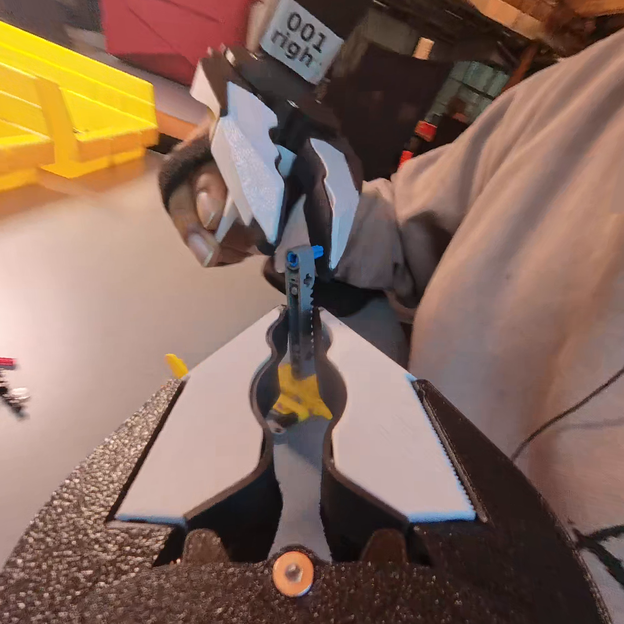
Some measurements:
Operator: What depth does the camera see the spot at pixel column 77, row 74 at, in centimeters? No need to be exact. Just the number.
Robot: 56
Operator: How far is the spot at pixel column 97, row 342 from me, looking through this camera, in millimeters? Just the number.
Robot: 252
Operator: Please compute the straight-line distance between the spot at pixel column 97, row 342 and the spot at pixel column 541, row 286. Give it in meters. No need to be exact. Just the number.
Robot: 0.30
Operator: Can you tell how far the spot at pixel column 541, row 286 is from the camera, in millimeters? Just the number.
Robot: 226
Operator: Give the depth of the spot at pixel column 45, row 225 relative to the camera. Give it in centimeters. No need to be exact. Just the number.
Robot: 35
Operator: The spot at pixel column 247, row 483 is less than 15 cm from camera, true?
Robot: Yes
